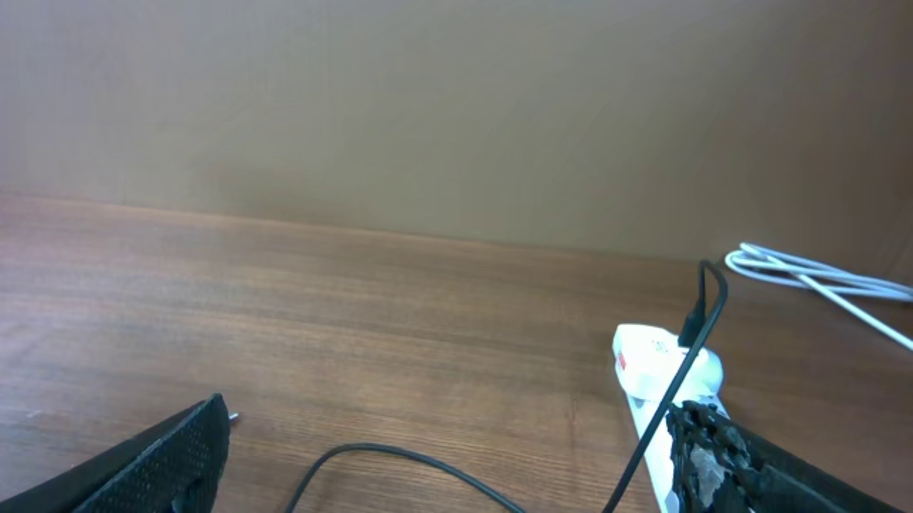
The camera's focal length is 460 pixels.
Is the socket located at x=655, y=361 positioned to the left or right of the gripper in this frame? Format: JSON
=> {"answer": "right"}
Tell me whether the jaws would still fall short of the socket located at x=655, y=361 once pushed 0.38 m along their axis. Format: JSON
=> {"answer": false}
